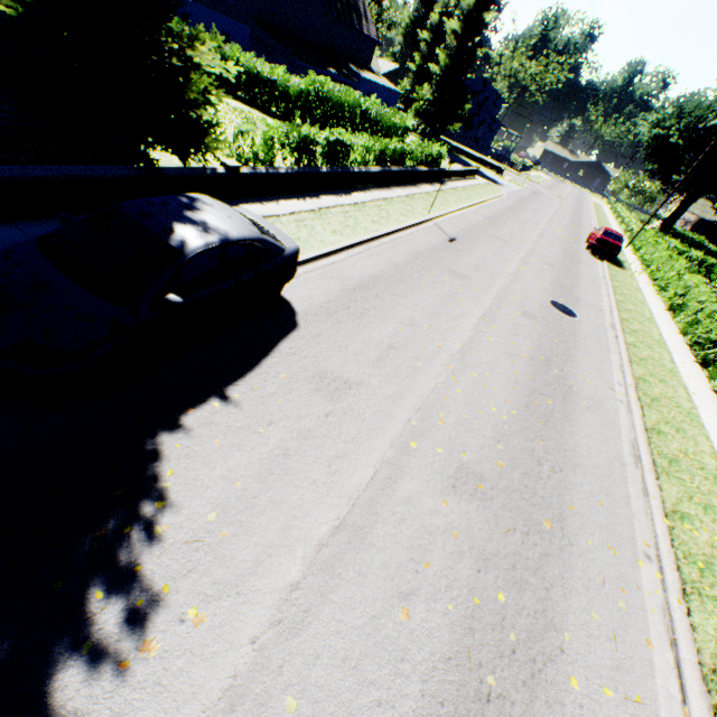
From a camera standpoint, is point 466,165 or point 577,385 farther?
point 466,165

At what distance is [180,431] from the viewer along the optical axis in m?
4.53

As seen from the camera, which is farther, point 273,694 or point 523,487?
point 523,487

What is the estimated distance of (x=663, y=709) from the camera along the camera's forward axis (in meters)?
4.01

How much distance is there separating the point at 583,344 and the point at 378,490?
9.78 metres

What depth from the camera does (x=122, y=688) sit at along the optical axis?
2.77m

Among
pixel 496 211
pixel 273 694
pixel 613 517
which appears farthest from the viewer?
pixel 496 211

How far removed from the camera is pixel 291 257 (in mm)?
6844

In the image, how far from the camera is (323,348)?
6762 millimetres

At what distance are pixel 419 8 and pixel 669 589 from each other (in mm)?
100275

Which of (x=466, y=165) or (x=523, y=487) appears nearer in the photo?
(x=523, y=487)

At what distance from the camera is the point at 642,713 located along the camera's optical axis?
12.8 ft

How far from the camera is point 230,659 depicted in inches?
122

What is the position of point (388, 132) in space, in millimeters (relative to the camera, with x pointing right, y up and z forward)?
(1711, 13007, 20656)

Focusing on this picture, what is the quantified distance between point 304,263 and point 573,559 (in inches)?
314

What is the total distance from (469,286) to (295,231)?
588 cm

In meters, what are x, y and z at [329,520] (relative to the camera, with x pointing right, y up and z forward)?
(-0.34, -1.95, 4.32)

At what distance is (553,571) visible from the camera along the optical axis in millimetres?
4840

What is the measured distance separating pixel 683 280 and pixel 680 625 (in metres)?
20.9

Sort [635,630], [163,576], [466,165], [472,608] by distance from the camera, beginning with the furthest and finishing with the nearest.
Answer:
[466,165] → [635,630] → [472,608] → [163,576]

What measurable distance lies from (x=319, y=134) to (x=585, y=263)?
16972 millimetres

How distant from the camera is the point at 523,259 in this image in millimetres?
17000

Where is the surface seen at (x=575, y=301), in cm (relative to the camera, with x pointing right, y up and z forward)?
(886, 231, 1466)
